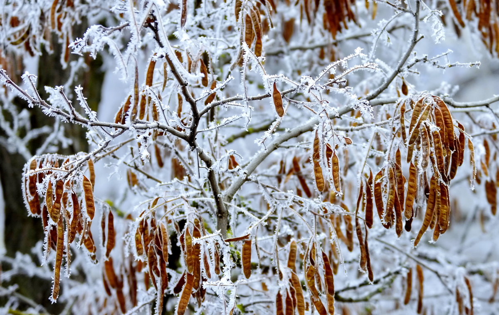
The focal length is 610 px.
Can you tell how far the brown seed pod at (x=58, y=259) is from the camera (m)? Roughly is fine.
0.76 meters
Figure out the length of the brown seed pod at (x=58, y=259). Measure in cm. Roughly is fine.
10 centimeters
